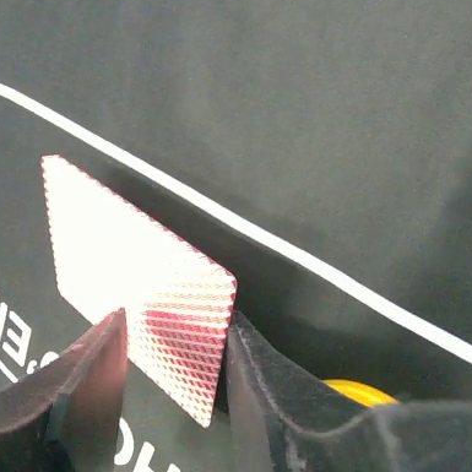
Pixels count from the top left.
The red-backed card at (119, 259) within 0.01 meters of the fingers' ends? nope
